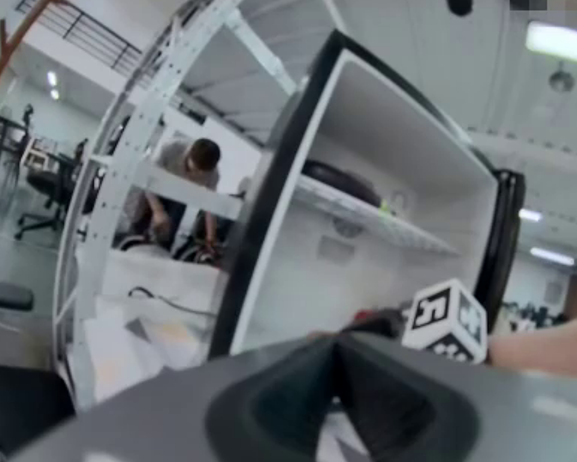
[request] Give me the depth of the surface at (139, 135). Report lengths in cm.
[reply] 39.7cm.
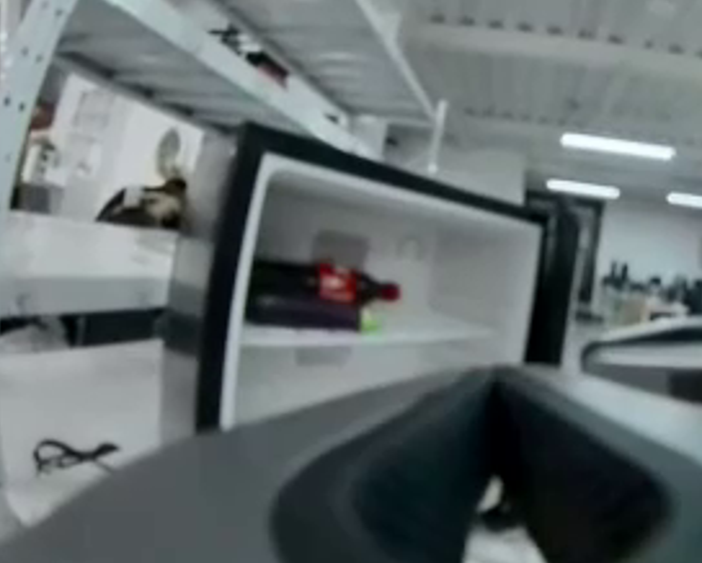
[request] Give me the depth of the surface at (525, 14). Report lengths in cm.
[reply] 207.9cm.
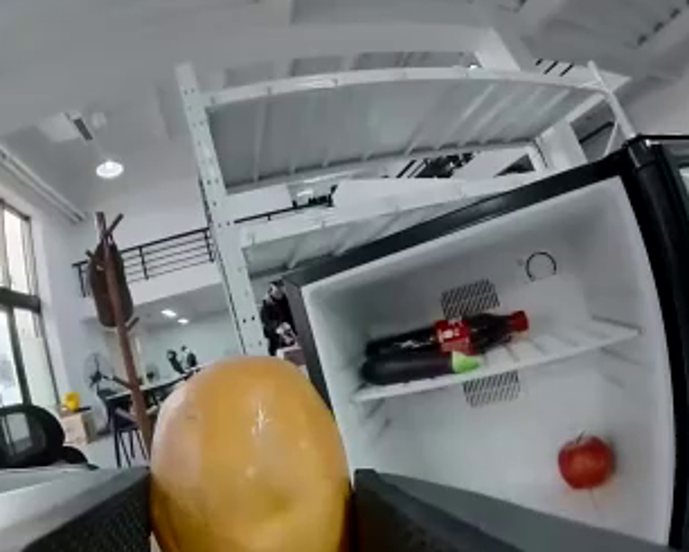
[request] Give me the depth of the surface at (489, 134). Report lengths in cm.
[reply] 175.4cm.
